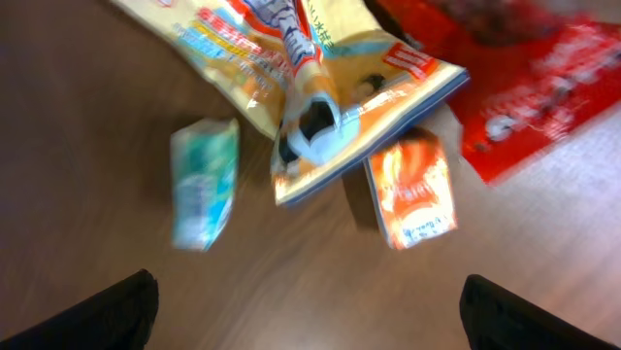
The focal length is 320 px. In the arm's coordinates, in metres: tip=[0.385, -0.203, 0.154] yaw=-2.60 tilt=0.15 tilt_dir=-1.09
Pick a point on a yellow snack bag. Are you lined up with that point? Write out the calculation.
Yellow snack bag: pixel (331, 86)
Going straight down, the gripper lands at: (307, 181)
Gap right in the picture ≈ 0.013 m
Gap up in the picture ≈ 0.059 m
Picture right, in the arm's axes = (cos(yaw), sin(yaw)) = (cos(-2.60), sin(-2.60)) = (-0.857, -0.516)
Picture up, in the arm's axes = (-sin(yaw), cos(yaw)) = (0.516, -0.857)
Move = gap right * picture right + gap up * picture up = 0.013 * (-0.857, -0.516) + 0.059 * (0.516, -0.857) = (0.019, -0.057) m
New position = tip + move = (0.385, -0.203) + (0.019, -0.057) = (0.404, -0.260) m
Length of the move = sqrt(0.019^2 + (-0.057)^2) = 0.060 m
Lined up (within 0.02 m)? 0.060 >= 0.02, so no
